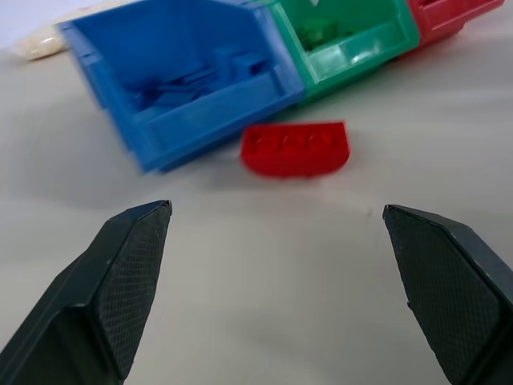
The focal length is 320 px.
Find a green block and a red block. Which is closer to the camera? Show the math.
Green block: pixel (325, 48), depth ≈ 22.5 cm
Red block: pixel (309, 150), depth ≈ 18.1 cm
Depths: 18.1 < 22.5
Answer: red block
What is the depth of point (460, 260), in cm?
6.6
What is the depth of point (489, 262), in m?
0.063
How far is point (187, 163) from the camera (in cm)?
22.8
